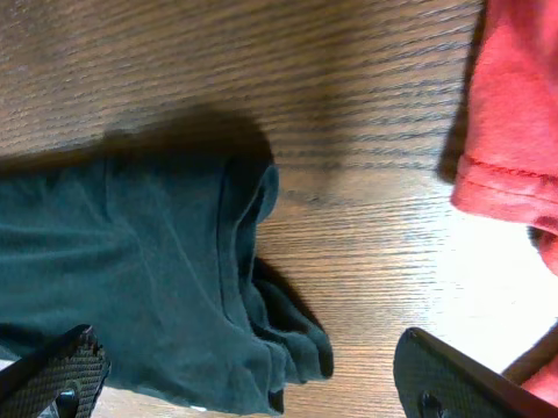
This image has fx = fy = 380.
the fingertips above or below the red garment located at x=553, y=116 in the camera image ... Below.
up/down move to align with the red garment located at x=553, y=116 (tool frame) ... Up by 54 millimetres.
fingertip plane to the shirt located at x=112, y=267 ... 70 millimetres.
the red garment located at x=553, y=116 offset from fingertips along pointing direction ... 20 millimetres.
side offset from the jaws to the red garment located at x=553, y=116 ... Right by 74 millimetres.
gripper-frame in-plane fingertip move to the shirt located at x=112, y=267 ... Left by 61 millimetres, down by 24 millimetres.
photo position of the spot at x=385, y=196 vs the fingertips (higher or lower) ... Higher.
